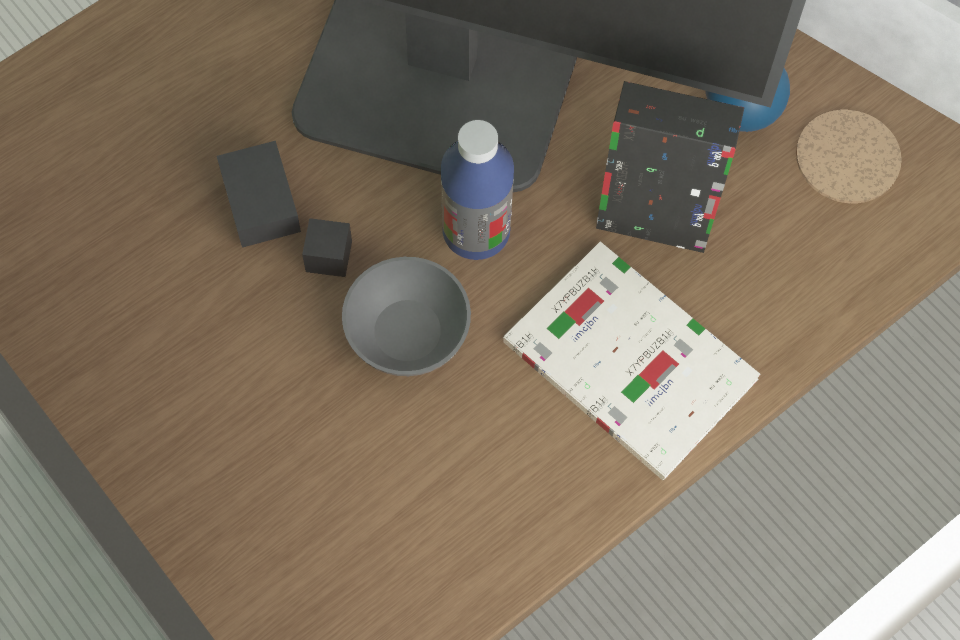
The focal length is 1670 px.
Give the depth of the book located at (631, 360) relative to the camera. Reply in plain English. Somewhere near 4.4 ft.
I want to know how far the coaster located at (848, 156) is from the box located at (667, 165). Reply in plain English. Around 0.7 ft.
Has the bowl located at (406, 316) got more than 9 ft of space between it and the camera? No
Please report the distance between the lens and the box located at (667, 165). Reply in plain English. It's 4.2 ft away.
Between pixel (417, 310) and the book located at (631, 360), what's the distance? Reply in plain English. Around 0.6 ft.
